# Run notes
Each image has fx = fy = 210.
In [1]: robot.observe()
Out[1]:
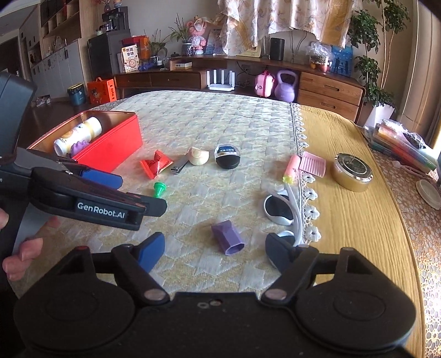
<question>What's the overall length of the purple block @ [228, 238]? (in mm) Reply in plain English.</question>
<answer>Tip to tip, the purple block @ [228, 238] measures about 35 mm.</answer>
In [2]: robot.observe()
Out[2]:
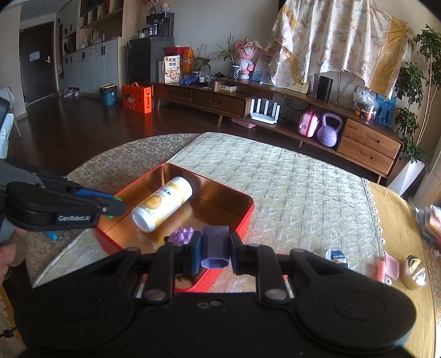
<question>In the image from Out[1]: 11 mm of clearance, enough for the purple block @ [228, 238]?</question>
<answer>no</answer>
